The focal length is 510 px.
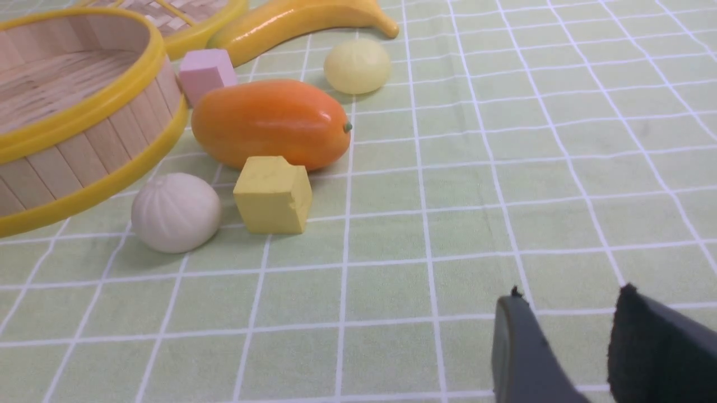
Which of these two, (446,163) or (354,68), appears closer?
(446,163)

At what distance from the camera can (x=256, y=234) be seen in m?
0.310

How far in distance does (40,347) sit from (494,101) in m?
0.325

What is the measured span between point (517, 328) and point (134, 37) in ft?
1.429

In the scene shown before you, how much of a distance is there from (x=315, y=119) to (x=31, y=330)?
20.1 centimetres

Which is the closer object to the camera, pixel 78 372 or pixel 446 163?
pixel 78 372

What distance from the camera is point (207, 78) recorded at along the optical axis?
40.8cm

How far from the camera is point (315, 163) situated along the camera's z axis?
32.8 cm

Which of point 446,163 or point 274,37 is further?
point 274,37

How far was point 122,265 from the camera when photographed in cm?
30.9

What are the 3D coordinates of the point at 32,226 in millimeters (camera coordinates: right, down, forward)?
(-227, 11, 344)

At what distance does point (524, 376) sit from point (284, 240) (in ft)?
0.760

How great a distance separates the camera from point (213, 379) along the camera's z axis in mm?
247

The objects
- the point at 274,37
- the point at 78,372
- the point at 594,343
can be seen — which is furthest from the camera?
the point at 274,37

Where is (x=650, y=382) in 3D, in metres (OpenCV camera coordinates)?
(0.051, 0.031, 0.093)

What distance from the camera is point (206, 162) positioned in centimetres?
36.7

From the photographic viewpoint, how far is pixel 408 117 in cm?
37.3

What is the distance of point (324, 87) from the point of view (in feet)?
1.419

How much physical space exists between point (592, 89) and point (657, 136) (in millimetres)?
62

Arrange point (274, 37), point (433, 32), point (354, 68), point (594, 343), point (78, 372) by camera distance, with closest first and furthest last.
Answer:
1. point (594, 343)
2. point (78, 372)
3. point (354, 68)
4. point (433, 32)
5. point (274, 37)

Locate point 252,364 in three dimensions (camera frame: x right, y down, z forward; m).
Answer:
(-0.057, 0.075, 0.249)

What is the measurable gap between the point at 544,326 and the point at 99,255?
10.37 inches

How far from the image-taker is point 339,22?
50.5 cm
